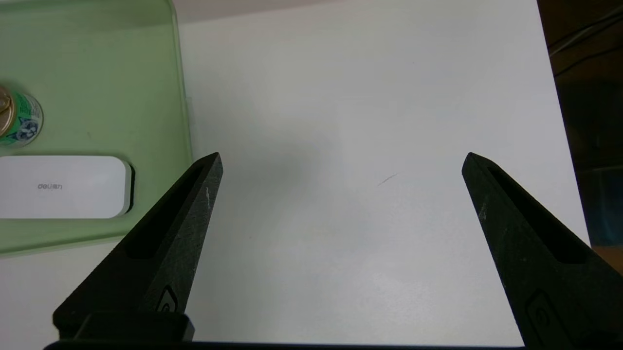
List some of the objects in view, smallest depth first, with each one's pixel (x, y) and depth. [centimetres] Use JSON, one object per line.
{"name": "green metal can", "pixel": [21, 114], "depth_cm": 31.0}
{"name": "green tray", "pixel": [105, 76], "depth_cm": 34.3}

